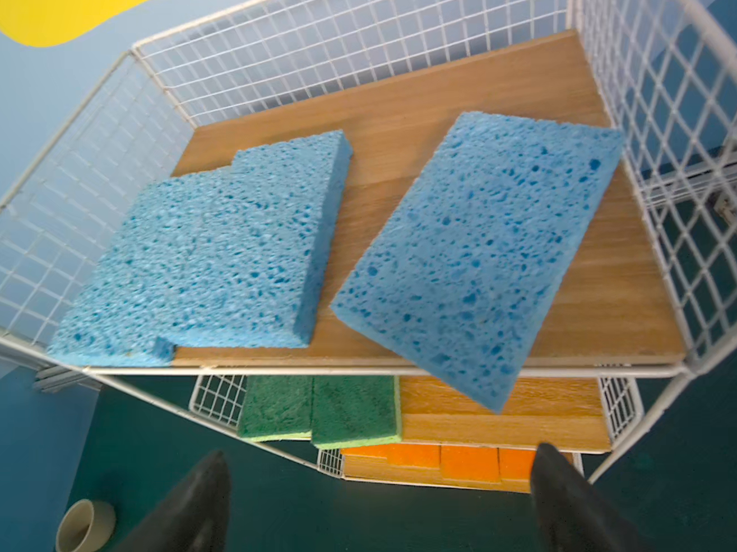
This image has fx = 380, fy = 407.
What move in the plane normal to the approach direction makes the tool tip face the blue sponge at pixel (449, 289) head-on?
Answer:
30 mm to the right / 15 mm up
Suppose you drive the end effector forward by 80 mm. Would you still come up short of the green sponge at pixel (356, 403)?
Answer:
yes
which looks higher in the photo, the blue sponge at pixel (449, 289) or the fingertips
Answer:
the blue sponge at pixel (449, 289)
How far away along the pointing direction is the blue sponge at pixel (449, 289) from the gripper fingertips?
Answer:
62 mm
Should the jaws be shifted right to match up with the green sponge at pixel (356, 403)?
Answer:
no
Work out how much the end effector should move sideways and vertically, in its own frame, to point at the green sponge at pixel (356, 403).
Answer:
13 mm to the left / 151 mm down
